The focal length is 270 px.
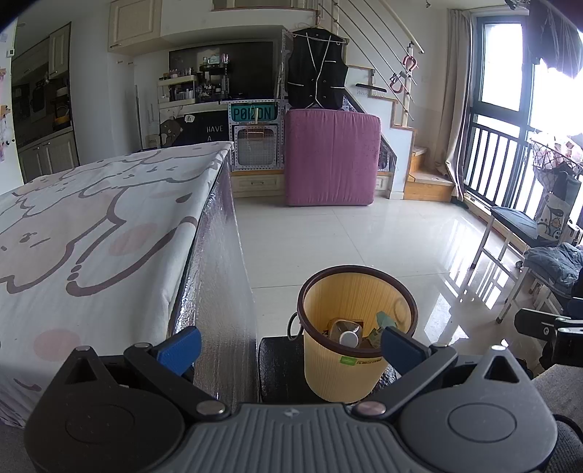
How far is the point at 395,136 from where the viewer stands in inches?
80.21

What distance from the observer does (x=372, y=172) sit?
201.4 centimetres

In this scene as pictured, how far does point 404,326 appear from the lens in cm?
53.8

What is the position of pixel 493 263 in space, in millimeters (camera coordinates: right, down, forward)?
(1465, -13, 1582)

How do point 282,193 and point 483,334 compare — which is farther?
point 282,193

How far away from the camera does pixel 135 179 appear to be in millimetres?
402

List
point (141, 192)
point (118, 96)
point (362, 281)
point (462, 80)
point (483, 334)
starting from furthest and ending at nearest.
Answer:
1. point (462, 80)
2. point (118, 96)
3. point (483, 334)
4. point (362, 281)
5. point (141, 192)

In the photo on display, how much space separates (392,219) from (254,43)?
197.7 centimetres

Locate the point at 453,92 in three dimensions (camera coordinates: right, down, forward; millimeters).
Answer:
(1685, -1790, 2031)

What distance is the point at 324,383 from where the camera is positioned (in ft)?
1.869

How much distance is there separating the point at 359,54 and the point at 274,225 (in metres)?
1.544

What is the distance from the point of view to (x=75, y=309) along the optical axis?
0.473ft

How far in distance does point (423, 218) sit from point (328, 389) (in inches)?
76.17

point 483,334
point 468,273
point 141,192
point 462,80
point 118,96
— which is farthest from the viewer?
point 462,80

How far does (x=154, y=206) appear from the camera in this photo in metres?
0.288

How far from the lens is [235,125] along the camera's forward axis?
6.122 ft

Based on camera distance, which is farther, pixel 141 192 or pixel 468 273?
pixel 468 273

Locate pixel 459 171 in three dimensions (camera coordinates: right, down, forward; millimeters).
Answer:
(1784, -994, 2372)

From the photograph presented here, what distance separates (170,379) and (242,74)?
2.587 m

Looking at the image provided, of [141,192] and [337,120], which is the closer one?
[141,192]

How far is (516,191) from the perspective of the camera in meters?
1.747

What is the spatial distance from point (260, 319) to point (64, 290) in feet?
3.394

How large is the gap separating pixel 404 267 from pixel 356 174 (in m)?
0.885
